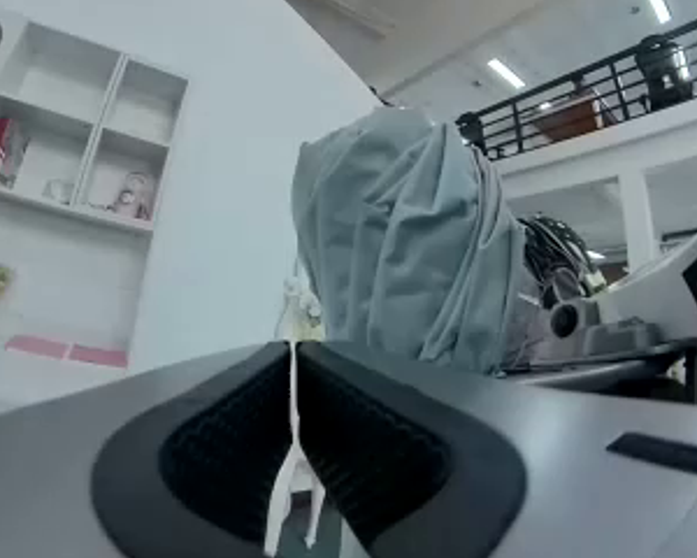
the point at (x=101, y=335) depth	1.19 meters
measured depth of the point at (x=163, y=208)	1.10 meters
more distant of the point at (x=403, y=15) / the point at (x=159, y=38)	the point at (x=403, y=15)
the point at (x=389, y=8) range from camera	5.27 meters
viewer distance to the point at (x=242, y=15)	1.50 meters
the point at (x=193, y=12) observed depth	1.31 meters
distance from the point at (x=159, y=38) to the point at (x=389, y=8)	5.86 meters
